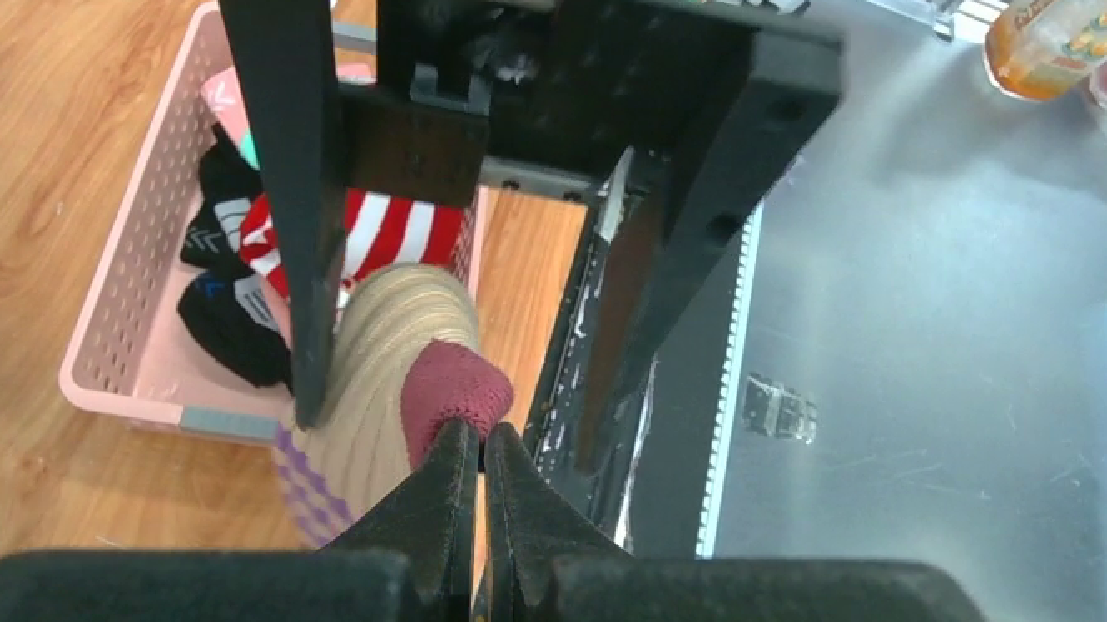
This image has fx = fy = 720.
- For this image, determine the depth of the pink basket. (Unit: centimetres) No need to be exact. Leave out the unit.
= 45
- What does the sock at <225, 313> measure across? (Unit: centimetres) No need to be exact. Leave out the unit.
= 5
- Need the sock at <225, 313>'s length. (Unit: centimetres) No need to be exact. Leave out the unit.
= 8
